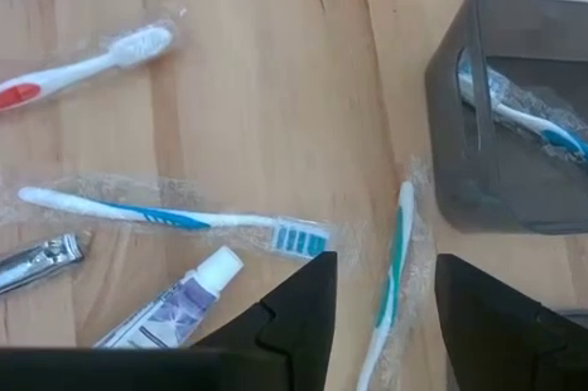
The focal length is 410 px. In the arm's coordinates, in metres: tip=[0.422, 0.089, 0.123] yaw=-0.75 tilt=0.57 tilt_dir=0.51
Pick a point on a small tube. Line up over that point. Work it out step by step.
Small tube: at (159, 327)
Going straight down, the gripper lands at: (330, 272)
Gap right in the picture ~ -0.087 m
Gap up in the picture ~ -0.027 m
Picture right, in the arm's axes = (cos(yaw), sin(yaw)) = (cos(-0.75), sin(-0.75)) = (0.732, -0.682)
Picture up, in the arm's axes = (-sin(yaw), cos(yaw)) = (0.682, 0.732)
Move = gap right * picture right + gap up * picture up = -0.087 * (0.732, -0.682) + (-0.027) * (0.682, 0.732) = (-0.082, 0.040) m
New position = tip + move = (0.422, 0.089) + (-0.082, 0.040) = (0.340, 0.129) m
Length of the move = sqrt((-0.082)**2 + 0.040**2) = 0.091 m
Lined up already (within 0.02 m)? 0.091 >= 0.02, so no
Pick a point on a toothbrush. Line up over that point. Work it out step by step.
Toothbrush: at (136, 48)
Going straight down, the gripper lands at: (330, 272)
Gap right in the picture ~ -0.114 m
Gap up in the picture ~ 0.124 m
Picture right, in the arm's axes = (cos(yaw), sin(yaw)) = (cos(-0.75), sin(-0.75)) = (0.732, -0.682)
Picture up, in the arm's axes = (-sin(yaw), cos(yaw)) = (0.682, 0.732)
Move = gap right * picture right + gap up * picture up = -0.114 * (0.732, -0.682) + 0.124 * (0.682, 0.732) = (0.001, 0.169) m
New position = tip + move = (0.422, 0.089) + (0.001, 0.169) = (0.423, 0.258) m
Length of the move = sqrt(0.001**2 + 0.169**2) = 0.169 m
Lined up already (within 0.02 m)? 0.169 >= 0.02, so no
